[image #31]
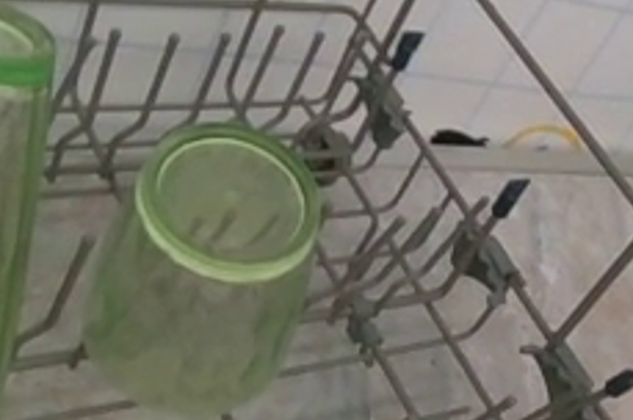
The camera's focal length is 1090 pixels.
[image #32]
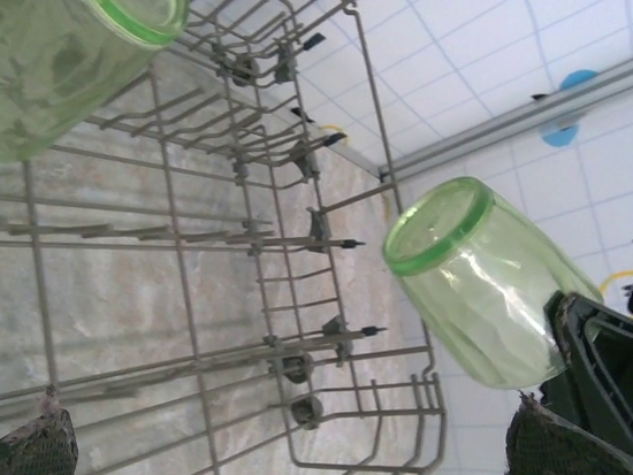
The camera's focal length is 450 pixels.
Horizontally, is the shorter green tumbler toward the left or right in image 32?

Right.

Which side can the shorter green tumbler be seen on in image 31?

Left.

